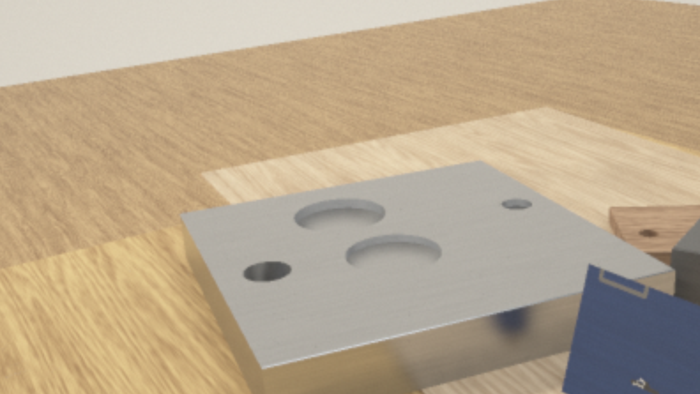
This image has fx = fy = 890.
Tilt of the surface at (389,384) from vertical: 0°
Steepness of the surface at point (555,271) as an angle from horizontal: 0°
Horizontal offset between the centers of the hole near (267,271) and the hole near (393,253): 2.5in
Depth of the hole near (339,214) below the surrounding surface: 0.2in
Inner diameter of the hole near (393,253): 1.9in
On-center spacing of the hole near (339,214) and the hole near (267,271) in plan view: 3.2in
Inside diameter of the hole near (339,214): 2.1in
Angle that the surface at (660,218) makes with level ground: 0°
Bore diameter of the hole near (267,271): 1.0in
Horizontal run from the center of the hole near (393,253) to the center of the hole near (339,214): 2.6in
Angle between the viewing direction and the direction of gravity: 70°
